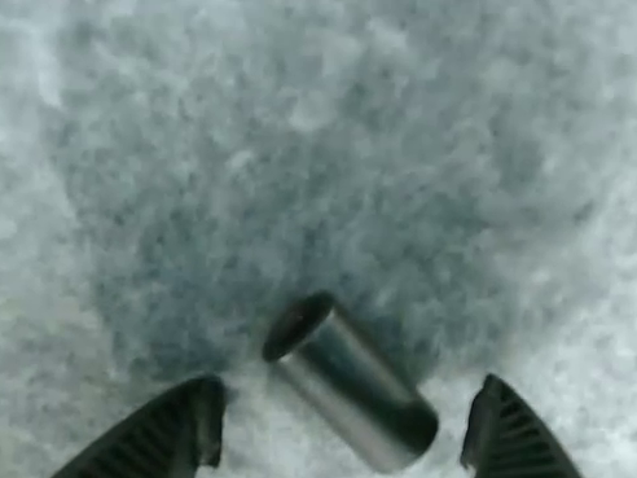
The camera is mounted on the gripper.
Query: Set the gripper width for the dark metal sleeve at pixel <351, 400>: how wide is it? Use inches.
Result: 0.7 inches
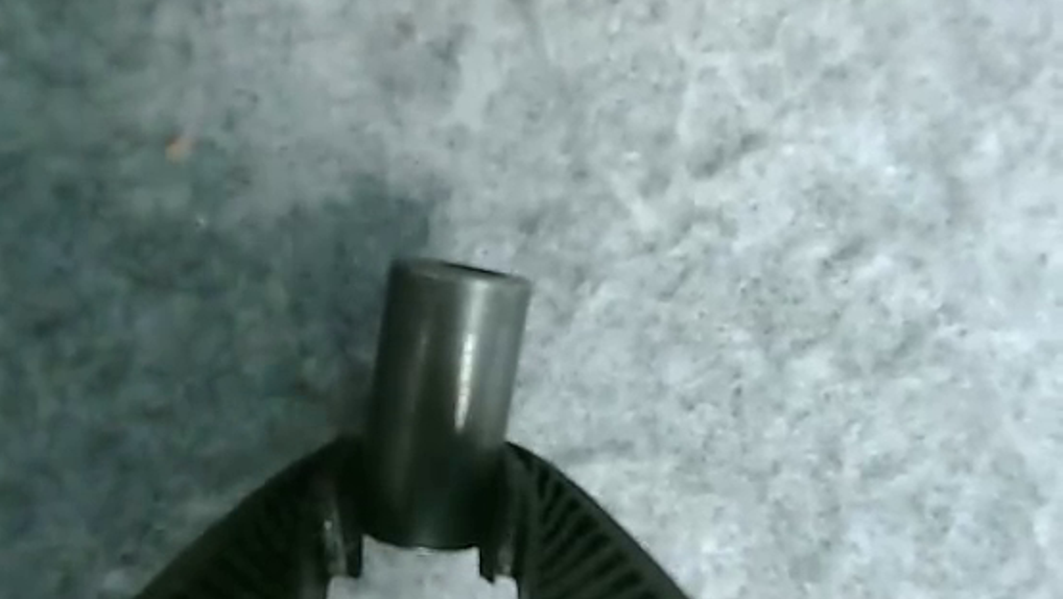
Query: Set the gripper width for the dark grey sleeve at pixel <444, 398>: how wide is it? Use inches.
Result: 0.7 inches
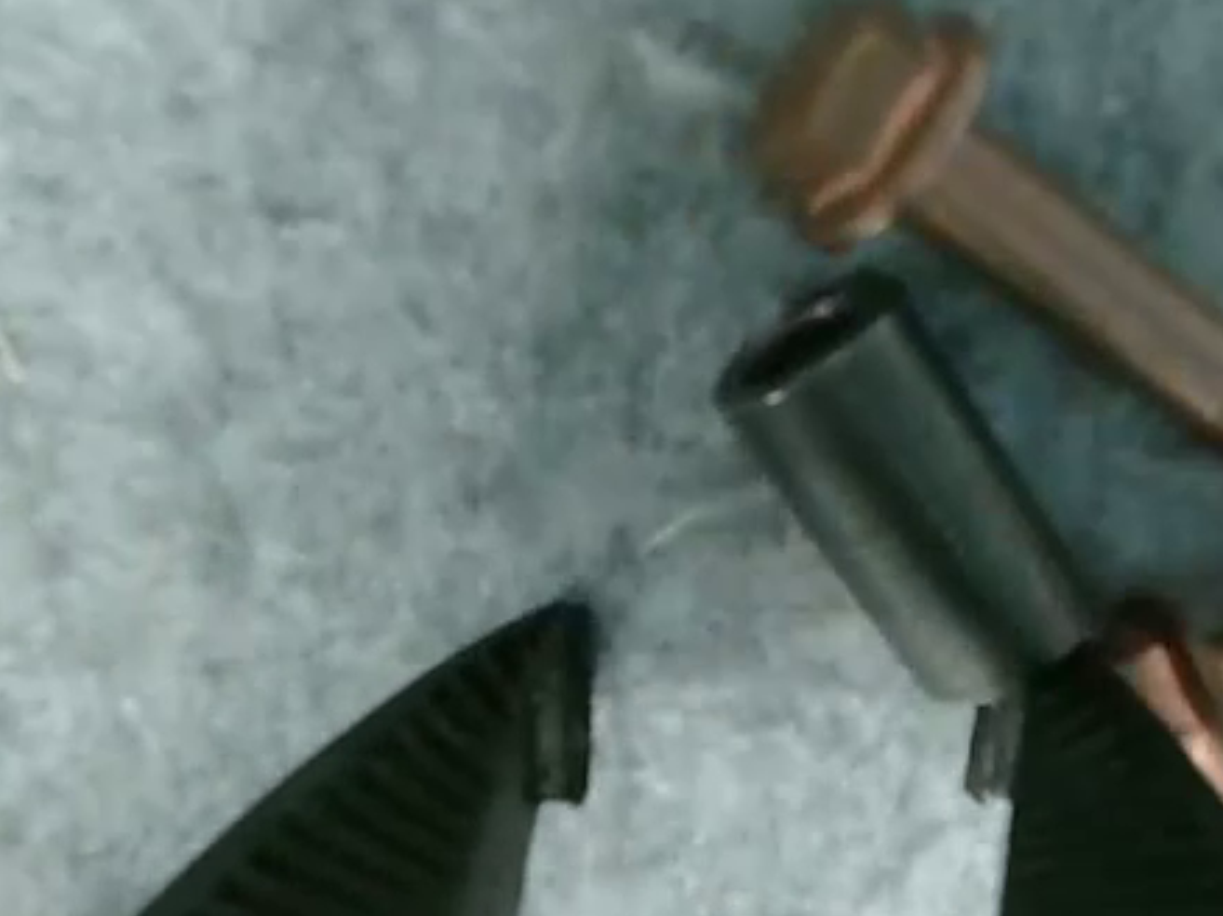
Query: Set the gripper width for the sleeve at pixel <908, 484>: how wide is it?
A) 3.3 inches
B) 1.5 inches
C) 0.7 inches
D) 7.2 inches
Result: C)
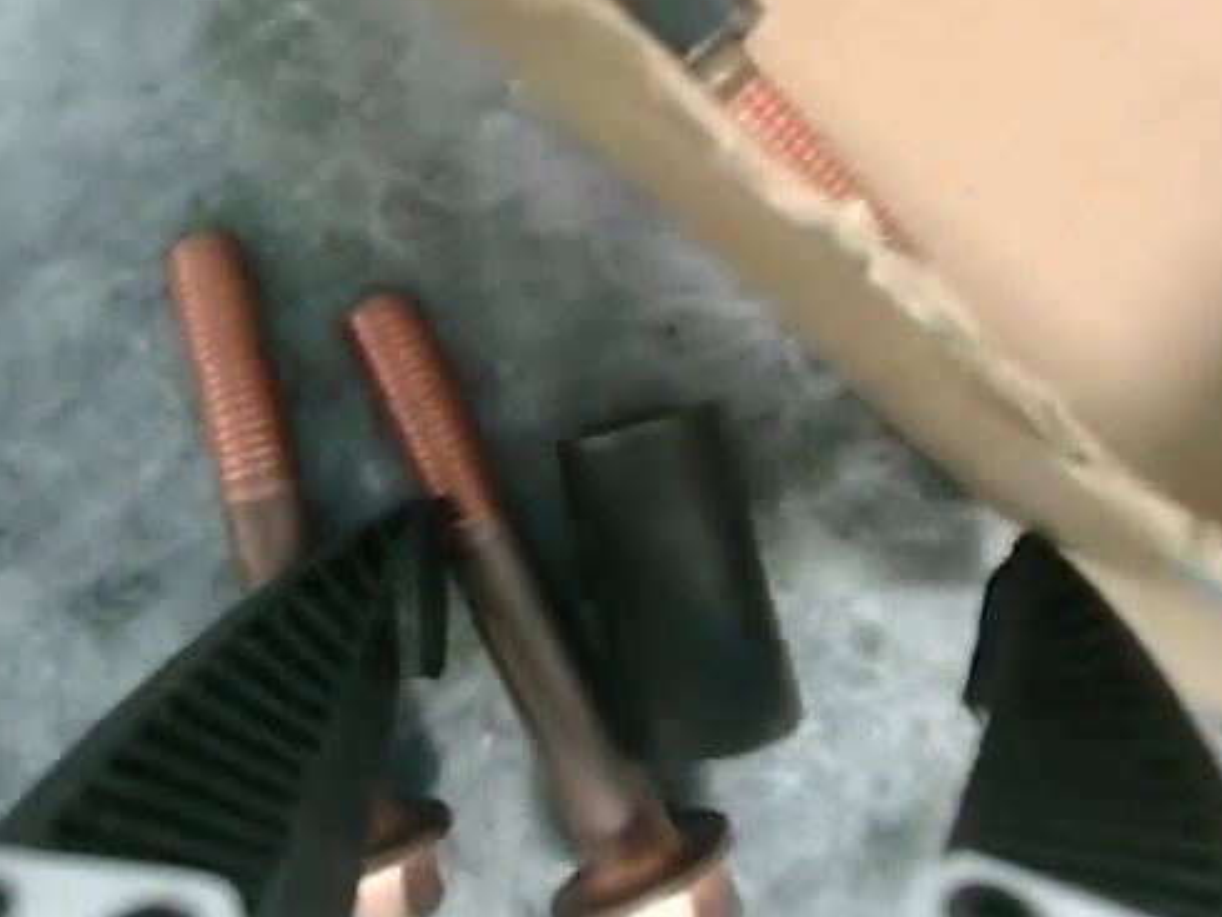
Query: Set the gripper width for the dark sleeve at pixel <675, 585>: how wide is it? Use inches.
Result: 0.8 inches
